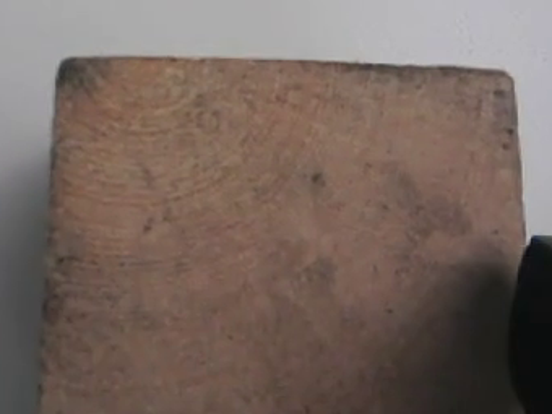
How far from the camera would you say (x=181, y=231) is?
0.130 meters

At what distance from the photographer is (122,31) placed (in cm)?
20.7

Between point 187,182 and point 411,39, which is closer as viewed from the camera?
point 187,182

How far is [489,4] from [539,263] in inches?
4.64

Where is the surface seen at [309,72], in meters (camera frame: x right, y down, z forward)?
(0.006, -0.023, 0.134)

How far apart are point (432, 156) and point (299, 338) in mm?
37

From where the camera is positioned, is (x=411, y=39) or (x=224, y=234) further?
(x=411, y=39)

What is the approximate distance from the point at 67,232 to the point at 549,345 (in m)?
0.073

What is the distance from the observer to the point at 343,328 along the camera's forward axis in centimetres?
13.1

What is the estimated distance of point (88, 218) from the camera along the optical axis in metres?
0.129

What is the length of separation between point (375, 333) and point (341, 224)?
0.018 m

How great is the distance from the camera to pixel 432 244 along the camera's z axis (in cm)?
13.4

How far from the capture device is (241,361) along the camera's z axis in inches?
5.11

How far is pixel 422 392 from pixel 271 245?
32 millimetres

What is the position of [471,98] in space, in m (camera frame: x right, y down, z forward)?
(0.033, -0.018, 0.137)

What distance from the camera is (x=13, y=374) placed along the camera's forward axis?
0.203 metres

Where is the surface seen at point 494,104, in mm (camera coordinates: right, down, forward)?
(37, -17, 137)

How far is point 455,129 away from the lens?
0.135 meters

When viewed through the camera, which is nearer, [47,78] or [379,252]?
[379,252]

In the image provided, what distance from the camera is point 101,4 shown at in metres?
0.207

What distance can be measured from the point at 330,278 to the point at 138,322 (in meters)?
0.031
